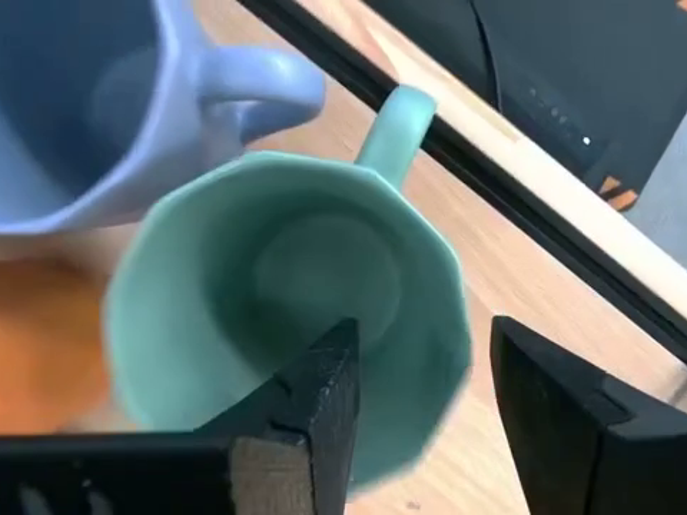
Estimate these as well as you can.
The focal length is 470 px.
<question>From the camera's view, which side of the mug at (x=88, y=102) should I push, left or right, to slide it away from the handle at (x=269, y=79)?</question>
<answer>Right.</answer>
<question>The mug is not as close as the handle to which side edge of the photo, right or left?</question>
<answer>Right.</answer>
